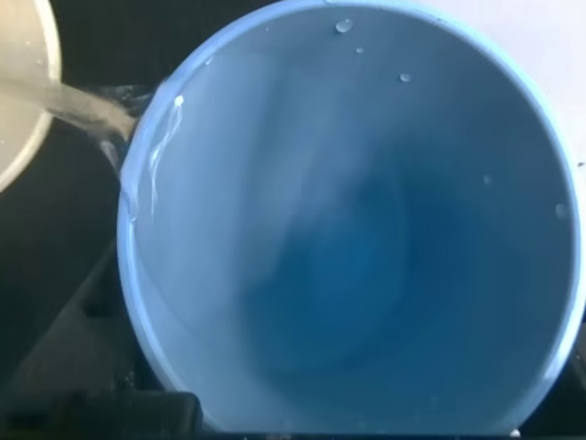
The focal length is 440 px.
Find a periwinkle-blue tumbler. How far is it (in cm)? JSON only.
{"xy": [355, 211], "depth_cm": 12.0}
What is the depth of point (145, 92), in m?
0.24
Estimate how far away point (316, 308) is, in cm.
11.8
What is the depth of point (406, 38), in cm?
8.3
